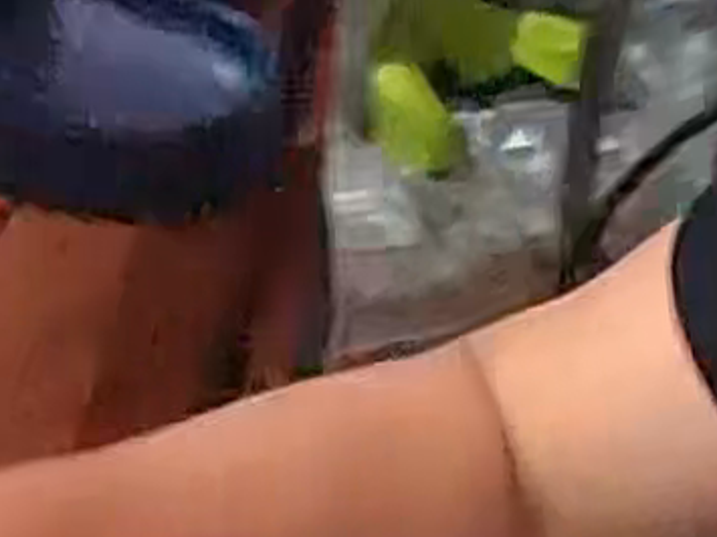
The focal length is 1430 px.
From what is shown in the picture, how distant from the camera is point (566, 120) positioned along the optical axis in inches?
57.10

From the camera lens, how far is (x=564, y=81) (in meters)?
1.517

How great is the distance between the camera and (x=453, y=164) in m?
1.512

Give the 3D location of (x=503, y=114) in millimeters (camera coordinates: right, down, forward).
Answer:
(146, -156, 1455)

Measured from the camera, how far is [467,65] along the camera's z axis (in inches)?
60.14

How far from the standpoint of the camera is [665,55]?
4.761ft

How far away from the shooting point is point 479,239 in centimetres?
145.7

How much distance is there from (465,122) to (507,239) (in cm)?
12.8

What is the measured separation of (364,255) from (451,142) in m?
0.227

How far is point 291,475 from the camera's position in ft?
1.052

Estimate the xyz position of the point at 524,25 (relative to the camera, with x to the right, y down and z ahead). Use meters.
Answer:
(0.168, -0.247, 1.468)

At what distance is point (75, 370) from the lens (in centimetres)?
47.6

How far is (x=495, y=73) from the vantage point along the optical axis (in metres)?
1.532

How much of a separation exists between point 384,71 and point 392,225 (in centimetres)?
15.5

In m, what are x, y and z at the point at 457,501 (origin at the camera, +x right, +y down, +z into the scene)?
(0.023, 0.056, 0.342)
